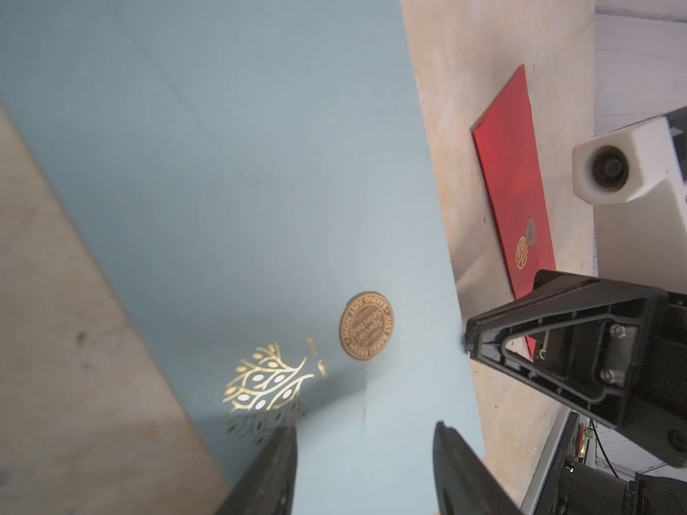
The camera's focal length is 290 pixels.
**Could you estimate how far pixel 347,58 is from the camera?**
10.1 centimeters

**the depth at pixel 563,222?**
33.3 centimeters

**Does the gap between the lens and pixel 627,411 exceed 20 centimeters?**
No

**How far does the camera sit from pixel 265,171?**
8.4 centimeters

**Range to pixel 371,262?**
11.0 centimeters

